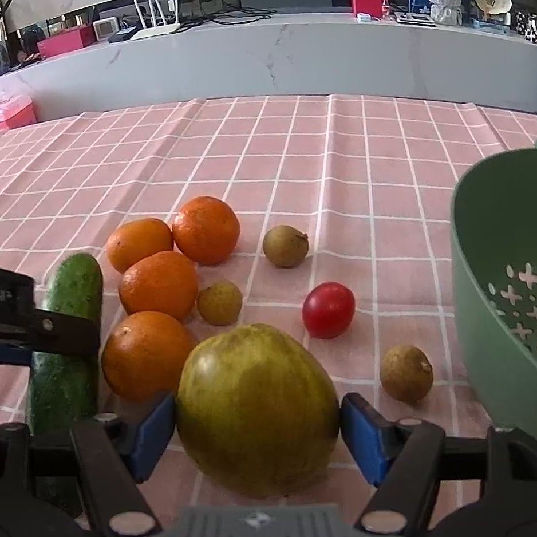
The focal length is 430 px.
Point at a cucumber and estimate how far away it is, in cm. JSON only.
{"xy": [64, 383], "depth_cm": 17.0}
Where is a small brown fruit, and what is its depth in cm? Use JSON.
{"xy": [407, 375], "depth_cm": 18.1}
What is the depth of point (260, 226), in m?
0.30
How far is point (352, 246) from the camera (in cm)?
27.1
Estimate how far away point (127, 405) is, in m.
0.20
